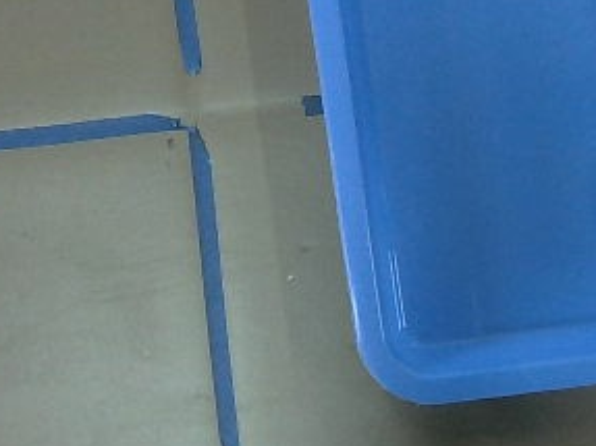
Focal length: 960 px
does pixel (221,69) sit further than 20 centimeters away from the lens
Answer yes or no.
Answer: yes
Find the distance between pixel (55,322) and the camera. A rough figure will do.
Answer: 51 centimeters
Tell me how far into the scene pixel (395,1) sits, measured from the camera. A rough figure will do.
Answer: 49 centimeters
